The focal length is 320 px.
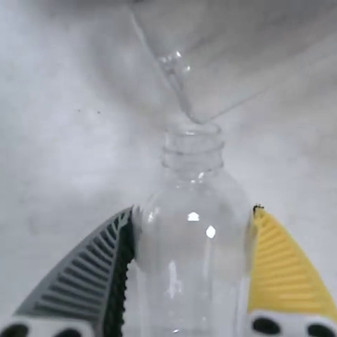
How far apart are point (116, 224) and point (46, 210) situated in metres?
0.05

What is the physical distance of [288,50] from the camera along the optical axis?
4.63 inches

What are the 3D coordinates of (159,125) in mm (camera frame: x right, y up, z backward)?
(-4, 18, -134)

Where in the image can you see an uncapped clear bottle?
[191, 275]

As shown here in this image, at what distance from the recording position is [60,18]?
12.8 cm

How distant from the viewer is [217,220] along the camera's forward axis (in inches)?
4.85

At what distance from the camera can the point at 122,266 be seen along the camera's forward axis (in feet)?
0.34

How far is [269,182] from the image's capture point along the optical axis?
13.4 cm

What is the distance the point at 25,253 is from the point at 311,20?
0.17 metres

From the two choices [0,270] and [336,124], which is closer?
[336,124]

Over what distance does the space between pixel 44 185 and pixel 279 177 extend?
0.11 metres

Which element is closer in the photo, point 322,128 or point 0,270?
point 322,128

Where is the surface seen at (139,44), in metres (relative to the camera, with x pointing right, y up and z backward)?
(-0.011, 0.048, -0.126)

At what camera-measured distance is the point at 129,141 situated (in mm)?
138

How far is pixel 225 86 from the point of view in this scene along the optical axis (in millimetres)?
125

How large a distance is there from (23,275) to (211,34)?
149mm

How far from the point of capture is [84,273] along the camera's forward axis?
93 mm
